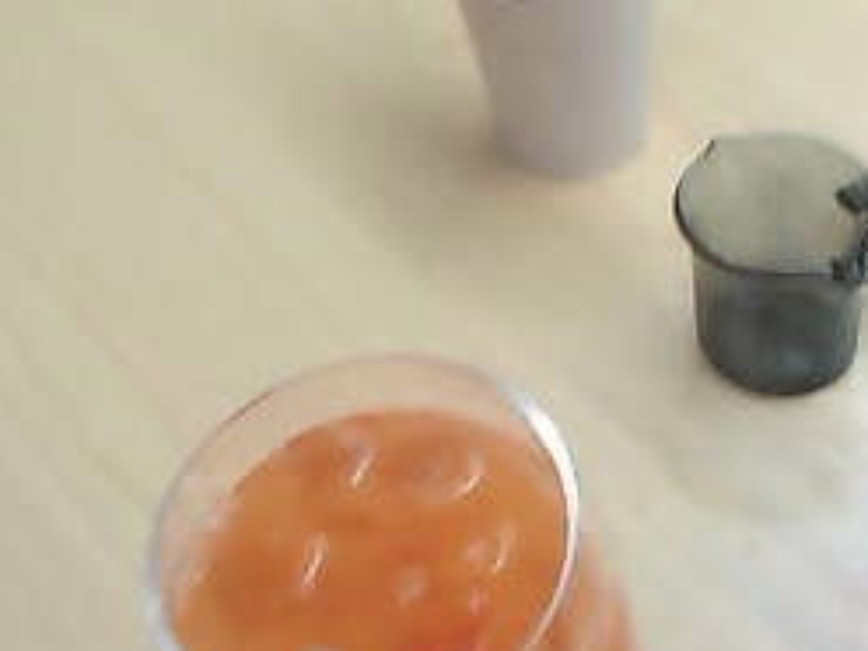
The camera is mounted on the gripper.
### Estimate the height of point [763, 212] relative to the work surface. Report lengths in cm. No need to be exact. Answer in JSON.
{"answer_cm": 4}

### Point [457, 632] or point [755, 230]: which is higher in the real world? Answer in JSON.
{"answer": "point [457, 632]"}

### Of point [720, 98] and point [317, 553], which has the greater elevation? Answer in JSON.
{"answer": "point [317, 553]"}

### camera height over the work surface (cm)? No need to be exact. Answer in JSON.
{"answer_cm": 40}

